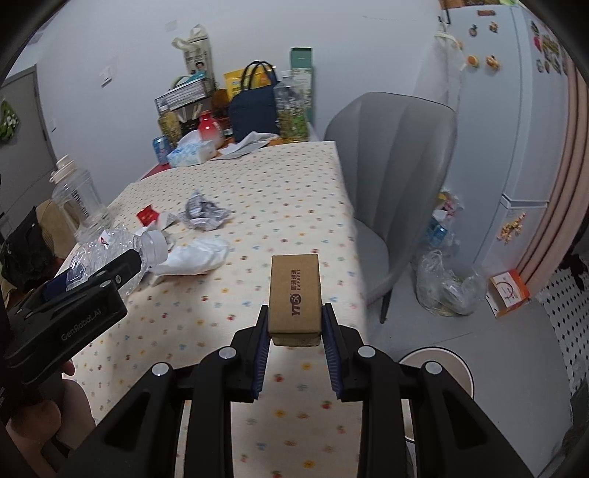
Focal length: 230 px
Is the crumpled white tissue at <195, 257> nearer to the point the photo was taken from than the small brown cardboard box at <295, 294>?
no
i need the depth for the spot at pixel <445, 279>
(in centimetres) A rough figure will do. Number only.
83
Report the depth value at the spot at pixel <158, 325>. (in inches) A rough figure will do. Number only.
8
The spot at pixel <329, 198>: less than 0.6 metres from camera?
yes
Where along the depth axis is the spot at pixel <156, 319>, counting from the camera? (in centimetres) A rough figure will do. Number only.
22
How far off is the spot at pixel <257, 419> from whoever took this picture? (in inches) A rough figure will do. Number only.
6
